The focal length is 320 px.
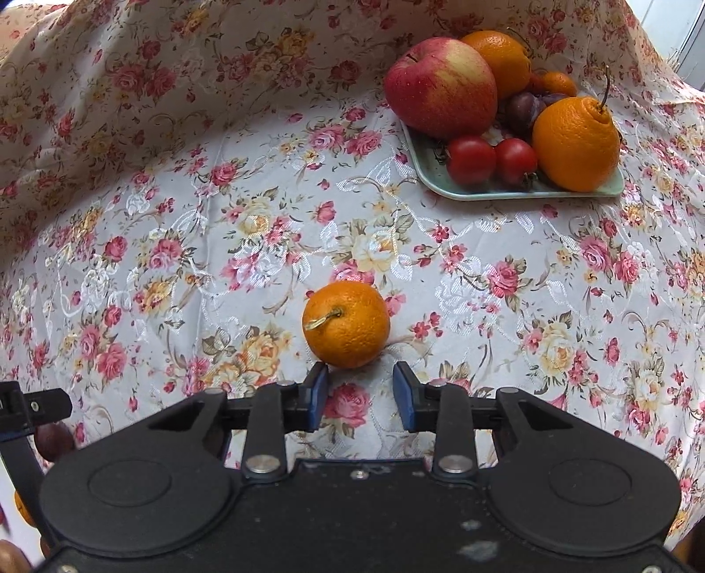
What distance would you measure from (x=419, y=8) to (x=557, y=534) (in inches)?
12.10

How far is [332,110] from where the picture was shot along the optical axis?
0.241 m

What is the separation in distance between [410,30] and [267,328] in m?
0.255

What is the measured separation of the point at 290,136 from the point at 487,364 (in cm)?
21.0

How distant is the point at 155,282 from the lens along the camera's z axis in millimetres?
190

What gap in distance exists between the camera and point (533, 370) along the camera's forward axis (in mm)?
163

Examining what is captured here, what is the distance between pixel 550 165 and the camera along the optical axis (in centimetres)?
18.7

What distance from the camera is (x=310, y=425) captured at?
0.311ft

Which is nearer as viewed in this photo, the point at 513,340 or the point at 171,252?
the point at 513,340

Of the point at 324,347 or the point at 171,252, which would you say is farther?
the point at 171,252

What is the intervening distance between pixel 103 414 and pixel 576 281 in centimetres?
32.5

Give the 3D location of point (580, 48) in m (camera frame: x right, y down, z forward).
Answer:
(0.227, -0.249, 0.213)

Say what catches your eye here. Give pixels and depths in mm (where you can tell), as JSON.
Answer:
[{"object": "small orange", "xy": [346, 324], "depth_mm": 128}, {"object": "plum", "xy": [53, 440]}, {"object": "apple", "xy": [440, 86], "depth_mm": 163}, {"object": "pale green plate", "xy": [429, 172], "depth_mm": 205}]

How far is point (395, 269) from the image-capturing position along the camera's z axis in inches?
7.40

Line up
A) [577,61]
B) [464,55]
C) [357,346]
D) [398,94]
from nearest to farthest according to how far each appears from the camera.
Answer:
[357,346], [464,55], [398,94], [577,61]

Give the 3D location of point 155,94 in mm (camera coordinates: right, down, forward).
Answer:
(-170, -159, 196)

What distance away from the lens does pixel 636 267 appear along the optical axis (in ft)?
0.592

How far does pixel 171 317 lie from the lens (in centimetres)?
18.1
